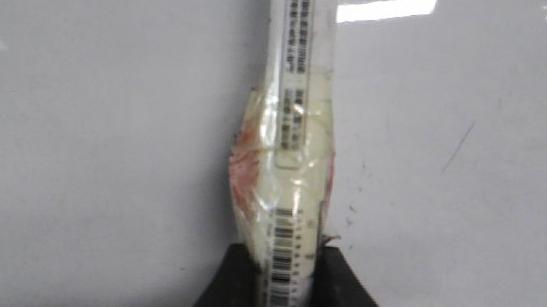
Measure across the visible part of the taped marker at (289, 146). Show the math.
True span ≈ 2.1 cm
Endpoints: (236, 143), (333, 150)
Apparent span = √((333 - 236)² + (150 - 143)²) = 97 px
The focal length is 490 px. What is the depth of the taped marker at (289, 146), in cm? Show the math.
Distance from the camera = focal length × true span / apparent span = 490 × 2.1 / 97 = 10.6 cm
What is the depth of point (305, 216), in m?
0.099
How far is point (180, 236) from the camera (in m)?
0.143
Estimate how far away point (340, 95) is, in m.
0.139
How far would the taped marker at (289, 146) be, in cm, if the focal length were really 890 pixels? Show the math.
Distance from the camera = focal length × true span / apparent span = 890 × 2.1 / 97 = 19.3 cm
